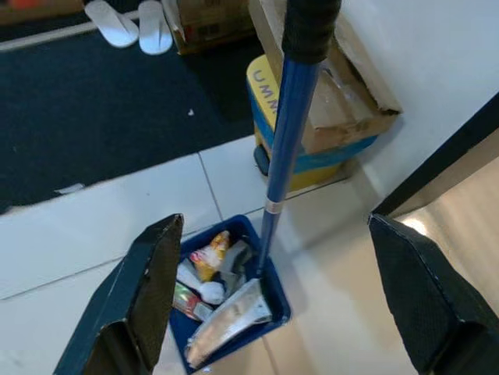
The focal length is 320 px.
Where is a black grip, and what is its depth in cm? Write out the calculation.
Position in the image: (309, 23)
Edges: (284, 27), (331, 32)
Apparent span = sqrt((331 - 284)^2 + (32 - 27)^2) = 47 px
Physical span: about 2.0 cm
Depth = focal length * physical span / apparent span = 320 * 2.0 / 47 = 13.6 cm
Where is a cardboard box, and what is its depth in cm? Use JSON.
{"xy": [345, 115], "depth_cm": 52.2}
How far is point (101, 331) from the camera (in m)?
0.06
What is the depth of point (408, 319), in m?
0.09
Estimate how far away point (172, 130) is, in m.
0.90
